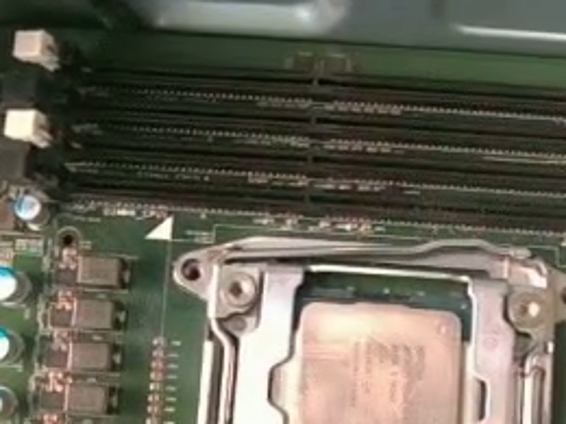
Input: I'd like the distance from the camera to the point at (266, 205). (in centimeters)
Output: roughly 21.8 centimeters
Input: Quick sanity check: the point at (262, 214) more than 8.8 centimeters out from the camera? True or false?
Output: true
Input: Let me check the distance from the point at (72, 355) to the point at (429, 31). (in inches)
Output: roughly 4.7 inches
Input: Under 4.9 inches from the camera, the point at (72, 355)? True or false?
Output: false
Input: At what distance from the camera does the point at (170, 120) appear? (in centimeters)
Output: roughly 22.4 centimeters
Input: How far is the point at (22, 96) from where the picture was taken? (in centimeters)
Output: roughly 21.4 centimeters
